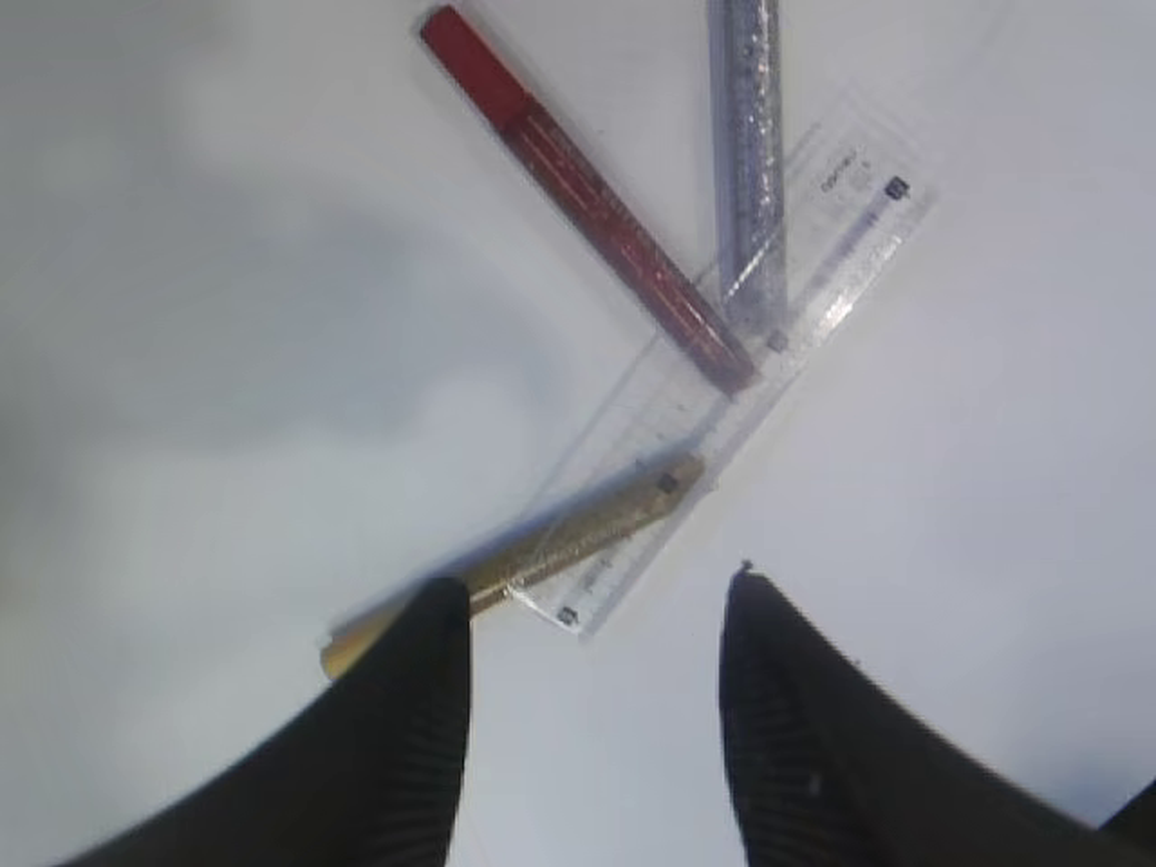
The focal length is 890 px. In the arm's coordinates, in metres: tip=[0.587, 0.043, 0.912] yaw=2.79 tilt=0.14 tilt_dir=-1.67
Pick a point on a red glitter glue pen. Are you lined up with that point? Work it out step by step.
Red glitter glue pen: pixel (531, 134)
Going straight down, the gripper lands at: (606, 406)
Offset right in the image ≈ -0.021 m
Offset up in the image ≈ 0.073 m
Image right, in the arm's axes = (cos(yaw), sin(yaw)) = (cos(2.79), sin(2.79)) = (-0.939, 0.344)
Image up, in the arm's axes = (-sin(yaw), cos(yaw)) = (-0.344, -0.939)
Move = offset right × image right + offset up × image up = -0.021 × (-0.939, 0.344) + 0.073 × (-0.344, -0.939) = (-0.005, -0.076) m
Goal = tip + move = (0.587, 0.043) + (-0.005, -0.076) = (0.582, -0.033) m
Length of the move = √((-0.005)² + (-0.076)²) = 0.076 m
Lined up (within 0.02 m)? 0.076 ≥ 0.02, so no
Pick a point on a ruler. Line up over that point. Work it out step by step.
Ruler: pixel (857, 190)
Going straight down, the gripper lands at: (606, 406)
Offset right in the image ≈ 0.066 m
Offset up in the image ≈ 0.061 m
Image right, in the arm's axes = (cos(yaw), sin(yaw)) = (cos(2.79), sin(2.79)) = (-0.939, 0.344)
Image up, in the arm's axes = (-sin(yaw), cos(yaw)) = (-0.344, -0.939)
Move = offset right × image right + offset up × image up = 0.066 × (-0.939, 0.344) + 0.061 × (-0.344, -0.939) = (-0.083, -0.035) m
Goal = tip + move = (0.587, 0.043) + (-0.083, -0.035) = (0.504, 0.008) m
Length of the move = √((-0.083)² + (-0.035)²) = 0.090 m
Lined up before the move (within 0.02 m)? 0.090 ≥ 0.02, so no
